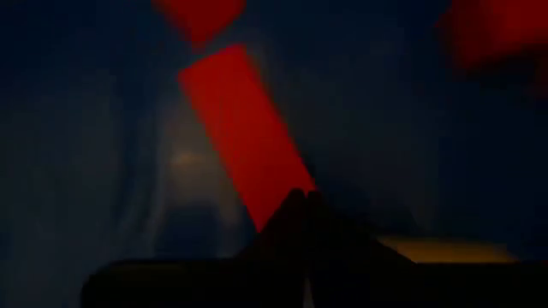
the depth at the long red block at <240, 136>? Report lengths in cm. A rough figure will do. 12 centimetres
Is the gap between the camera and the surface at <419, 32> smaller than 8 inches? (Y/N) Y
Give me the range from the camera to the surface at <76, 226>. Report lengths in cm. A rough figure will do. 12 centimetres
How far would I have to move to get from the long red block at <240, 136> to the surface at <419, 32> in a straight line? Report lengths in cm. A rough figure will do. 9 centimetres
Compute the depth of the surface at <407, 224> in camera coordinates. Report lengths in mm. 118 millimetres
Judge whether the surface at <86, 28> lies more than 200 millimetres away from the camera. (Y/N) N
